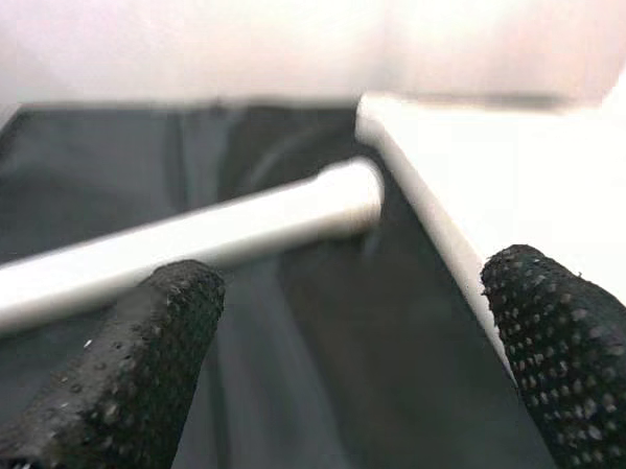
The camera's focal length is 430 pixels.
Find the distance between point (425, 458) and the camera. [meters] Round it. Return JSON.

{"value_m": 0.20}

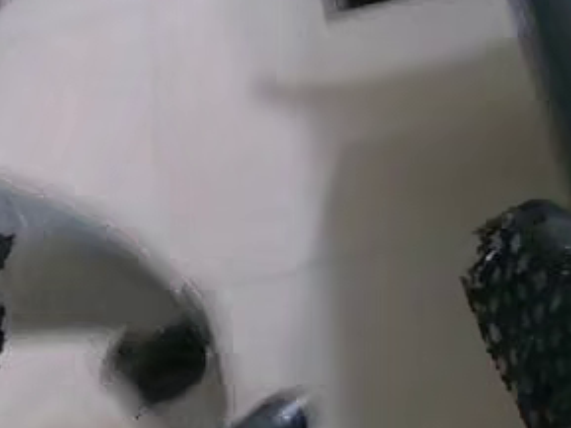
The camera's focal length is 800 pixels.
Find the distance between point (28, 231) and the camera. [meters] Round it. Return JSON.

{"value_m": 0.42}

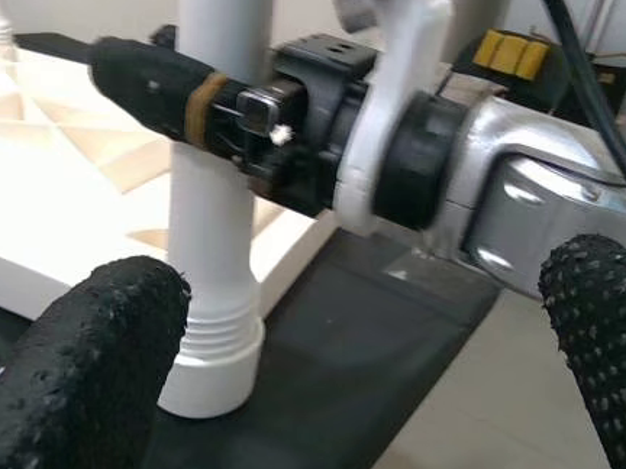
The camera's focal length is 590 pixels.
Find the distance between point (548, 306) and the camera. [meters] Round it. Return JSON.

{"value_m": 0.10}

